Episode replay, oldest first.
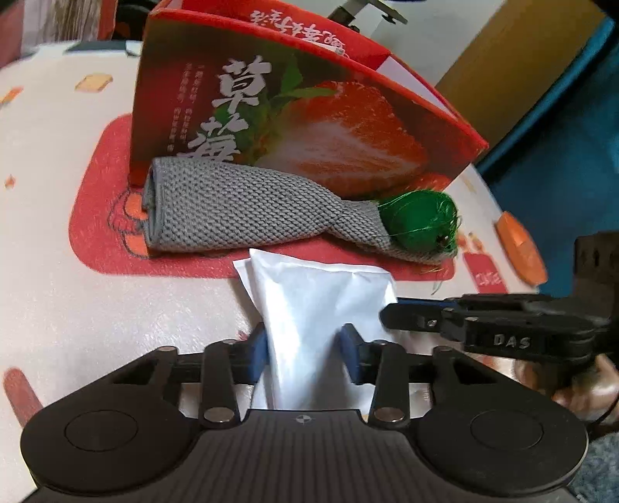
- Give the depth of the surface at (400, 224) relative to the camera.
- 22.2 centimetres
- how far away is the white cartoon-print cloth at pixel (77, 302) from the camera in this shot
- 12.4 centimetres
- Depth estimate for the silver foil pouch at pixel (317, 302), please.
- 17.3 centimetres
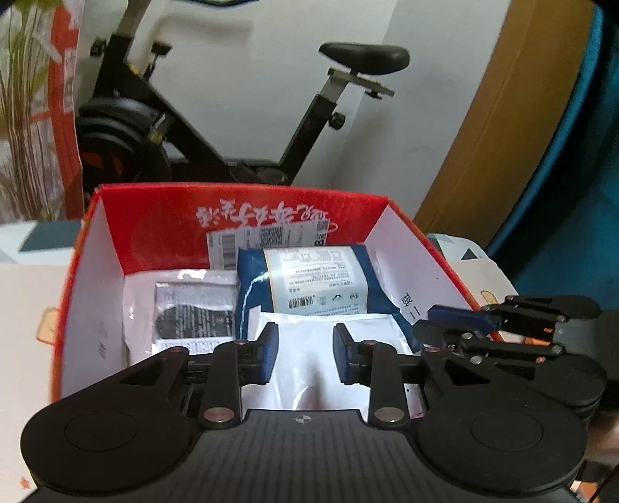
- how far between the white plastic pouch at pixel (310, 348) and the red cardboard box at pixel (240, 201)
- 14.1 centimetres
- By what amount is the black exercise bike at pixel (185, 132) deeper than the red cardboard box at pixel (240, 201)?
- 42.0 centimetres
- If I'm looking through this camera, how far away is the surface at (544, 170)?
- 58.5 centimetres
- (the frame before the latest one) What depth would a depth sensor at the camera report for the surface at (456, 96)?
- 59.7 centimetres
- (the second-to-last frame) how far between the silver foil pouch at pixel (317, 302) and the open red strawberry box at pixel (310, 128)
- 11.3 centimetres
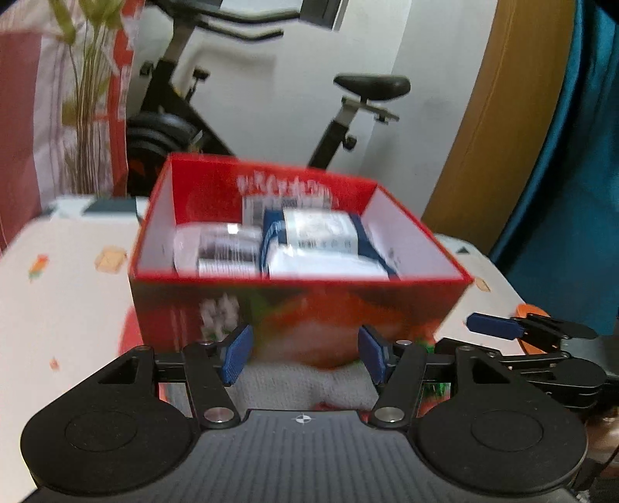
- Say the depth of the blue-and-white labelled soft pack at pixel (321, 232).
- 35.7 centimetres
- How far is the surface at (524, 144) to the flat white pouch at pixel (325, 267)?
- 76.3 centimetres
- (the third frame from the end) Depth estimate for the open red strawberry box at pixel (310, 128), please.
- 17.7 centimetres
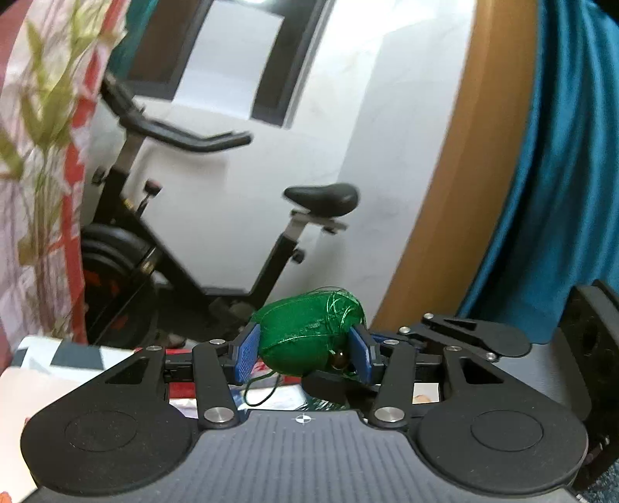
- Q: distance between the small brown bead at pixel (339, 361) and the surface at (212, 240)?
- 107.4 centimetres
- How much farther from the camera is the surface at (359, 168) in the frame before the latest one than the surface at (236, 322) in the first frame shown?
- 107.9 centimetres
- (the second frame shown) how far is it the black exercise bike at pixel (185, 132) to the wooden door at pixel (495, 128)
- 76.4 centimetres
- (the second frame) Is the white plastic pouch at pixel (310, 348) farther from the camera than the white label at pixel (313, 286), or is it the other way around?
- the white label
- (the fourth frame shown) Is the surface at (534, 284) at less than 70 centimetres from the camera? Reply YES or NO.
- YES
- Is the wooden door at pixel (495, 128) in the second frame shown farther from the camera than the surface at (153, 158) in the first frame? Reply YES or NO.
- YES
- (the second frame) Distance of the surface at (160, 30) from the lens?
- 62.2 centimetres
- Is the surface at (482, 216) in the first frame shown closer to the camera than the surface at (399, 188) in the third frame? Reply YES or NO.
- YES
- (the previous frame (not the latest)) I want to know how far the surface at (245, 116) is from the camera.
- 101.7 centimetres
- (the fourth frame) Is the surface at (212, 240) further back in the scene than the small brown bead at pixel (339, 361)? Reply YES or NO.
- YES
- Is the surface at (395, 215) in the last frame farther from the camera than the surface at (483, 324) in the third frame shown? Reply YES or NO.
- YES
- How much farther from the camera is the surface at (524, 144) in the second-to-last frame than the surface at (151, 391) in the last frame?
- 54.7 centimetres
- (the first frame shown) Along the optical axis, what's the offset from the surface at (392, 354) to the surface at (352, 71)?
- 5.4 centimetres
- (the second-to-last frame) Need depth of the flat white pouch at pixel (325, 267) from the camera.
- 32.3 centimetres
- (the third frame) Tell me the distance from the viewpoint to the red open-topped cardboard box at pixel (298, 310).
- 20.4 centimetres
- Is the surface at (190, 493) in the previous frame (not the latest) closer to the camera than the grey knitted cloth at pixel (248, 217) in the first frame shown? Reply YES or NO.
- YES
